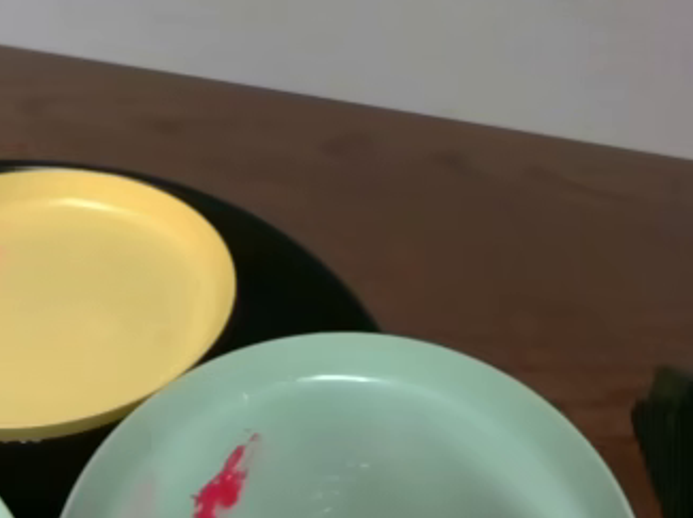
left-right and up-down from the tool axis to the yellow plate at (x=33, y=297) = left 4.9 inches, down 4.8 inches
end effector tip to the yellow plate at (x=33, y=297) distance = 10.8 inches
